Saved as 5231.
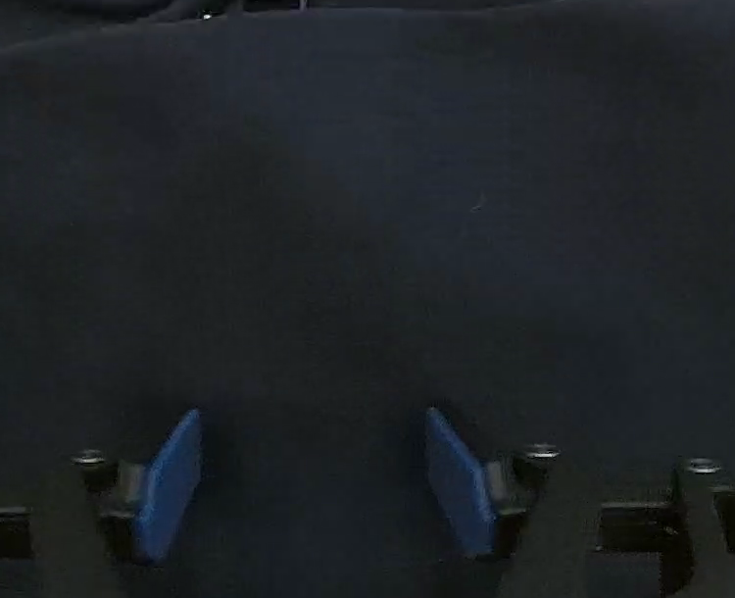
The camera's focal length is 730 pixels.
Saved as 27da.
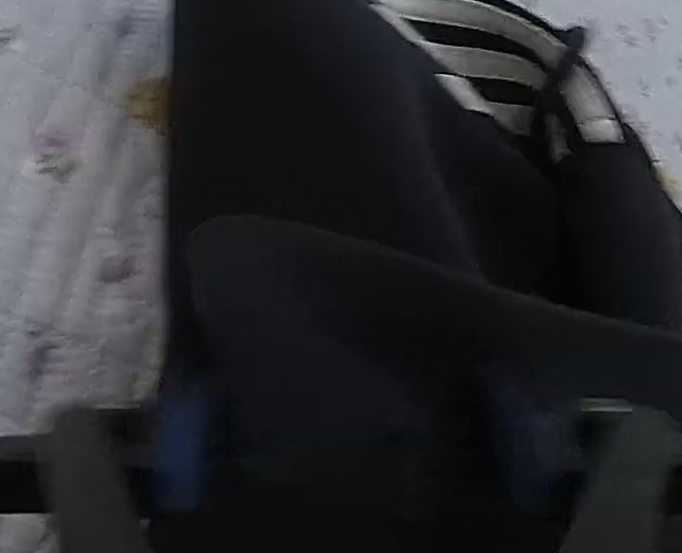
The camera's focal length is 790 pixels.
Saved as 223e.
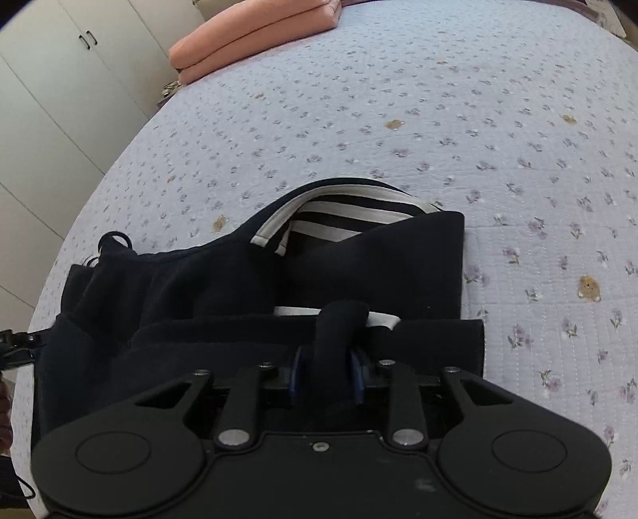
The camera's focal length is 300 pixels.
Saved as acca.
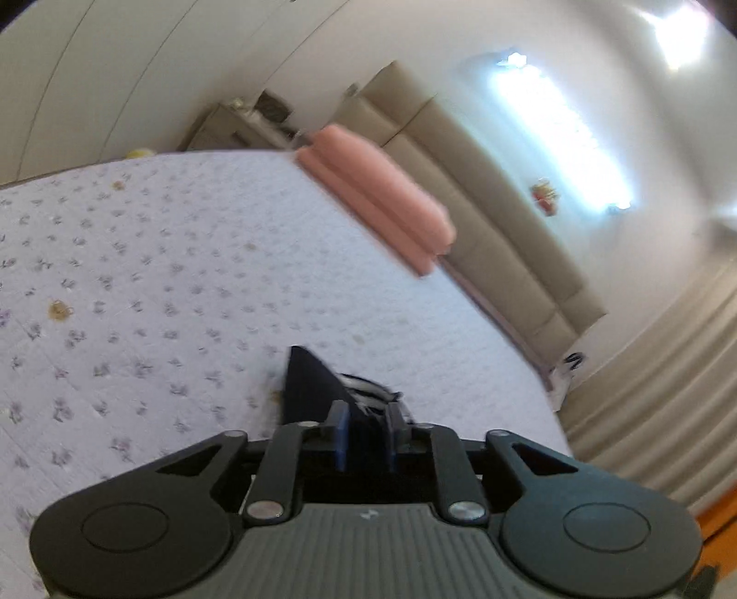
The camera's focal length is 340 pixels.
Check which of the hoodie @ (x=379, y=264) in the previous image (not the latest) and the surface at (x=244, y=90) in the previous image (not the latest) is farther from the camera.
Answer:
The surface at (x=244, y=90) in the previous image (not the latest).
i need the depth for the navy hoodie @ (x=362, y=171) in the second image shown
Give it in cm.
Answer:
17.7 cm.
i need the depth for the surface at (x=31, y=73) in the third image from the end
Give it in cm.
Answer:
19.3 cm.
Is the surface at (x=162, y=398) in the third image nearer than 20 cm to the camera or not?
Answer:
Yes.
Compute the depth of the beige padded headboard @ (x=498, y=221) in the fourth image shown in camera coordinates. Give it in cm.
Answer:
160.6 cm.
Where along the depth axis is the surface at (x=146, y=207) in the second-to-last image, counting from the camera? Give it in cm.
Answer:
41.8 cm.
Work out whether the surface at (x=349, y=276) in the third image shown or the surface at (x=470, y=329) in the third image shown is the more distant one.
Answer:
The surface at (x=349, y=276) in the third image shown.
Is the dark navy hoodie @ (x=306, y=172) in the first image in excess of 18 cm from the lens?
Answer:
No.
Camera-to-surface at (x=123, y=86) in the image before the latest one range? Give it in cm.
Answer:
112.9 cm.
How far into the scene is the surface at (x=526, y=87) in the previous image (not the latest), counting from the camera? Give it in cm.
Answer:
27.6 cm.
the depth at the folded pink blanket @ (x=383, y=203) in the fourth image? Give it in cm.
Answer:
103.1 cm.
